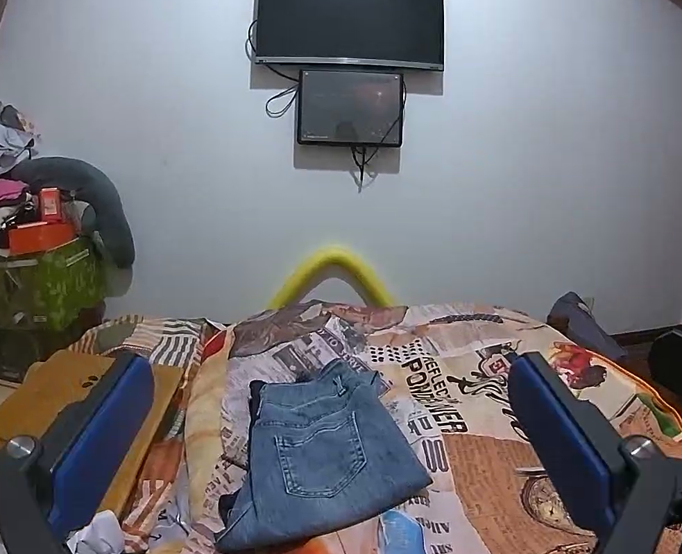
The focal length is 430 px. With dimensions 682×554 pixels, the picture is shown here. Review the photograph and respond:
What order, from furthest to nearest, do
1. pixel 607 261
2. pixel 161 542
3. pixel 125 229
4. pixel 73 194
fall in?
pixel 607 261 → pixel 125 229 → pixel 73 194 → pixel 161 542

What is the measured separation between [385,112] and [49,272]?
134.9 centimetres

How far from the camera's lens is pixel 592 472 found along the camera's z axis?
7.9 cm

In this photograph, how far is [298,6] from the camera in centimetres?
134.5

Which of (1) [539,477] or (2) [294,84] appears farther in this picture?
(2) [294,84]

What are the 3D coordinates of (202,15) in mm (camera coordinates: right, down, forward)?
(-547, -1018, 1383)

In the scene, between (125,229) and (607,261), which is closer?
(125,229)

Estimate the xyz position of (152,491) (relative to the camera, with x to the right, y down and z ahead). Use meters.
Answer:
(-0.290, 0.344, 0.562)

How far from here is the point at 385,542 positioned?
36.2cm

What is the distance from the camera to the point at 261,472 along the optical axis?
1.622 feet

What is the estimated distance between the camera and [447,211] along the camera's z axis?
170.2 centimetres

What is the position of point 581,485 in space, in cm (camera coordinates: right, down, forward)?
(5.9, 5.3, 8.3)

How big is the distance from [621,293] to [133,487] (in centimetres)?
226.8

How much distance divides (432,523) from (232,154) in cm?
147.8

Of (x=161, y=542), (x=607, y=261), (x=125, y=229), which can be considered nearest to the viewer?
(x=161, y=542)

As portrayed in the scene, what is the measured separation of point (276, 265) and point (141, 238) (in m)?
0.583

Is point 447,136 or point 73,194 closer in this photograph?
point 73,194

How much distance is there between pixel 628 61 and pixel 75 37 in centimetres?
257.5

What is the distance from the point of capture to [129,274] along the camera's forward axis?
167.6 centimetres

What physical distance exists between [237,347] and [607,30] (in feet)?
6.806

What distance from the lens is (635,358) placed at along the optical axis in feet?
5.958

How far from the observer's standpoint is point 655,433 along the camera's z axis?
0.538m

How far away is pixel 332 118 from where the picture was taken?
1.489 m
